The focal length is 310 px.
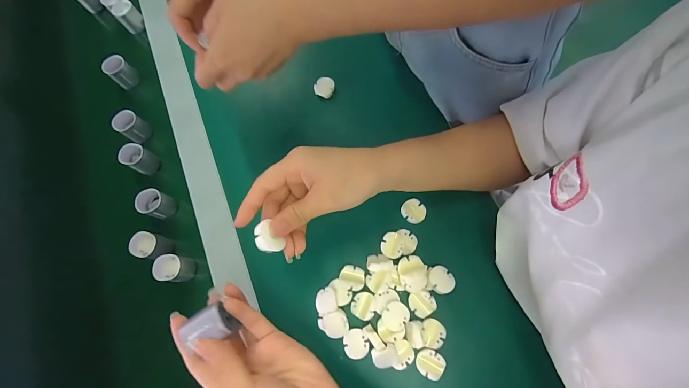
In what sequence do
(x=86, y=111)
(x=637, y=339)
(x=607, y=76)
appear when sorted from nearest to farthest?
1. (x=637, y=339)
2. (x=607, y=76)
3. (x=86, y=111)

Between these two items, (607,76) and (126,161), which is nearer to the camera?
(607,76)

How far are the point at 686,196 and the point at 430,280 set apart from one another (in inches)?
8.03

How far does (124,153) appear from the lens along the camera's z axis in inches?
15.26

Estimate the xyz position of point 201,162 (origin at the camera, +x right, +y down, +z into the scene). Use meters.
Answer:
(-0.195, -0.043, 0.427)

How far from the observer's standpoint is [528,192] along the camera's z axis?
26.4 centimetres

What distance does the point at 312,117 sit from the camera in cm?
43.2

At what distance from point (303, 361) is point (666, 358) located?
21.6 centimetres

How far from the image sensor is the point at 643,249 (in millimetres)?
195

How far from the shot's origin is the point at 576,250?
23.4 cm

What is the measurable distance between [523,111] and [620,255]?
0.548 feet

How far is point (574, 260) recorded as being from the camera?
235 millimetres

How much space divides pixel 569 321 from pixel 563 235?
0.06 metres

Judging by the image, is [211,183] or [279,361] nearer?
[279,361]

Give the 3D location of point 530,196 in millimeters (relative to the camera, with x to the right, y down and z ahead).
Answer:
(155, 2, 261)

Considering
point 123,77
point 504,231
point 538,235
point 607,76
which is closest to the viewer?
point 607,76

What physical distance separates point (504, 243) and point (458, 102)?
17.5 centimetres

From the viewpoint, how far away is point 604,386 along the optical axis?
0.19 metres

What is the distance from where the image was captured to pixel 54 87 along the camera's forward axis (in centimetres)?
49.6

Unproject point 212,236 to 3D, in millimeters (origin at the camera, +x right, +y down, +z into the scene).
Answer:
(-158, 51, 373)

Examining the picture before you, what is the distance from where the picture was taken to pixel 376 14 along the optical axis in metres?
0.23

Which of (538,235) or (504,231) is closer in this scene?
(538,235)

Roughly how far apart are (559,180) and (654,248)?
68mm
